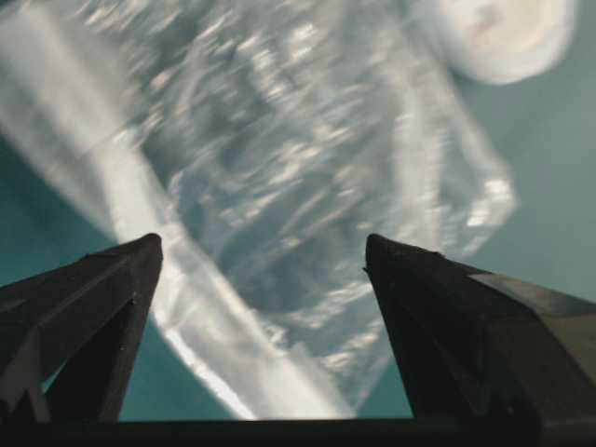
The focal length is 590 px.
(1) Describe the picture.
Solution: A crumpled, clear plastic bag or wrapper lies on a surface beyond two dark gripper fingers, with a round white object partly visible at the top right.
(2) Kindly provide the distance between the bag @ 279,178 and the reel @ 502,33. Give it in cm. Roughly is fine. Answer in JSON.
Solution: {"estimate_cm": 22}
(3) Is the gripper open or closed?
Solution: It's open.
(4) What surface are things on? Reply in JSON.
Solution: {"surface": "plain, dark teal-green"}
